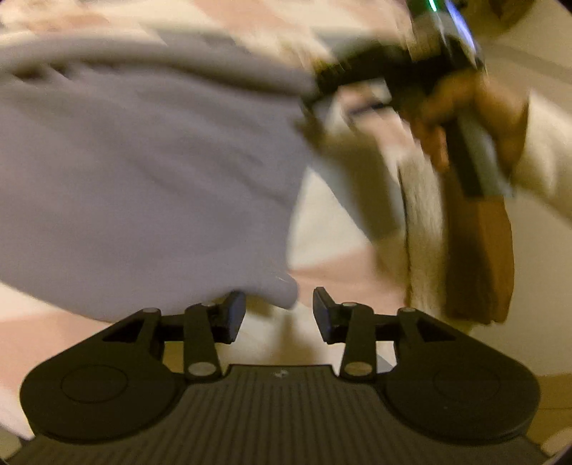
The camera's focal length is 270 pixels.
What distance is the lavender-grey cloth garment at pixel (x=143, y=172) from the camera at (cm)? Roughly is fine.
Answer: About 20 cm.
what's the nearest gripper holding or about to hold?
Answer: it has a corner of the greyish cloth at its fingertips, though it doesn't look firmly gripped yet.
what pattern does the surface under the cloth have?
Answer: wide pale and tan-pink stripes
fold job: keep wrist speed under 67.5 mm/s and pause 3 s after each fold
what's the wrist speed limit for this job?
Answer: 67.5 mm/s
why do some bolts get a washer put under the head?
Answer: a washer spreads the load so the bolt head doesn't dig into the surface.
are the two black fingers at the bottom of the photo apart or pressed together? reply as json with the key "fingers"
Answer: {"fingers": "apart"}
